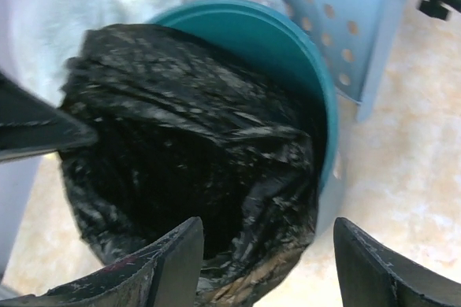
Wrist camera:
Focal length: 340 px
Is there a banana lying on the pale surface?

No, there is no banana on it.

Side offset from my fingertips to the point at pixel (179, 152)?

Left 8.0 centimetres

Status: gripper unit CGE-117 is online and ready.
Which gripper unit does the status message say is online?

The gripper unit online is CGE-117.

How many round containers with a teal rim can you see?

There is one.

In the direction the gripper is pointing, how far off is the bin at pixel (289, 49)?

19.3 centimetres

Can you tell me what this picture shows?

A crinkled black plastic bag lines a round teal-rimmed container on a pale surface, with dark gripper parts at the edges and a light blue perforated object behind.

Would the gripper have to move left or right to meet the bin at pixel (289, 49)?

Right

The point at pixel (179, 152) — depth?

29.4 centimetres

